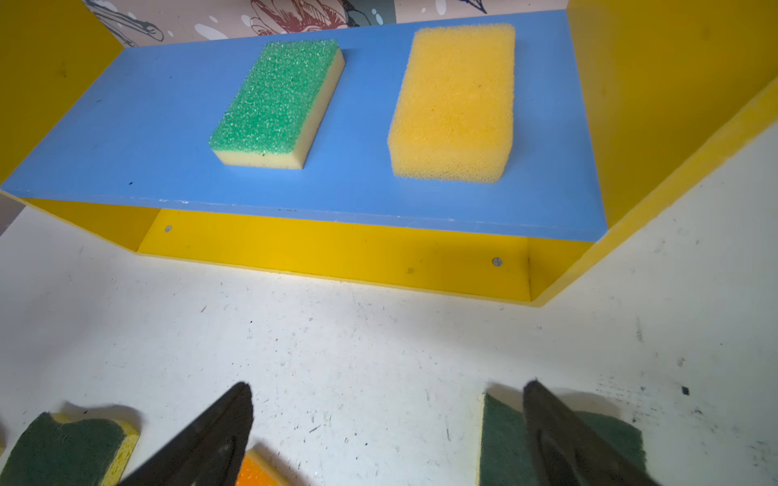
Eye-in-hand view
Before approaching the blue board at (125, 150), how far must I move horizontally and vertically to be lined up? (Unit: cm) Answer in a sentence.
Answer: The alignment correction needed for the blue board in the end effector's frame is 23.1 cm to the left and 4.3 cm up.
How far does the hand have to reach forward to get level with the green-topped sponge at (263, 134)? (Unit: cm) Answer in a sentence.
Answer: Measured along the approach axis, the fingertips are short of the green-topped sponge at (263, 134) by 14.2 cm.
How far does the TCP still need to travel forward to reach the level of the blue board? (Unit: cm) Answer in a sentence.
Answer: The forward offset of the blue board from the gripper's fingertips along the gripper's axis is 19.1 cm.
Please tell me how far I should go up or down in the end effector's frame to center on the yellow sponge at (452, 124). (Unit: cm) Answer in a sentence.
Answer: To line the gripper up with the yellow sponge at (452, 124) in its own frame, it must move 7.1 cm up.
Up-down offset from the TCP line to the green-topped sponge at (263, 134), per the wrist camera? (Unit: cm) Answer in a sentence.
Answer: The gripper's vertical error to the green-topped sponge at (263, 134), expressed in its own frame, is 6.2 cm up.
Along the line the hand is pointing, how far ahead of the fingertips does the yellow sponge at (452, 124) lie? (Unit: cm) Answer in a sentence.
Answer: In the gripper's forward direction, the gap from the tips to the yellow sponge at (452, 124) measures 11.0 cm.
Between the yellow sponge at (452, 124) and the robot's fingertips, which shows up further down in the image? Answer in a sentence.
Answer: In the image, the robot's fingertips appear further down.
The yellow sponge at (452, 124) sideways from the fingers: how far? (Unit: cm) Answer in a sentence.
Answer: The TCP must translate sideways to align with the yellow sponge at (452, 124), by 4.0 cm to the right.
